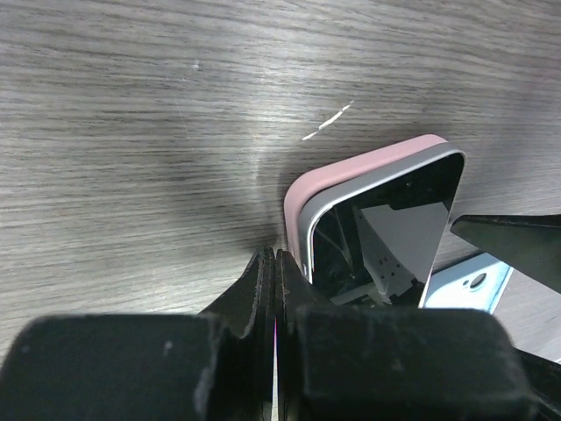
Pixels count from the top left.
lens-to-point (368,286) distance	16.8 centimetres
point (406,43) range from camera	12.4 centimetres
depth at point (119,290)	13.4 centimetres
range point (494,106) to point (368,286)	10.4 centimetres
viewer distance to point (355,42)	11.6 centimetres
